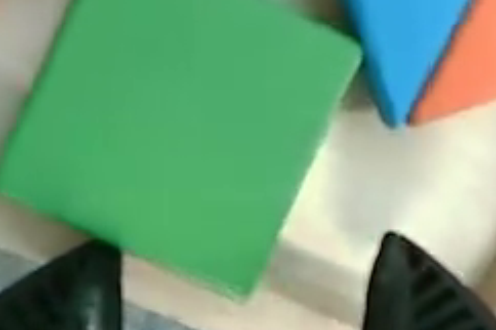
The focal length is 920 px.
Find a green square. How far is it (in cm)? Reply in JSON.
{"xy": [183, 99], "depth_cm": 11.6}
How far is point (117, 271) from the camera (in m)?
0.118
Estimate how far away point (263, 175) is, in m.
0.117
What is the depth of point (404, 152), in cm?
12.6
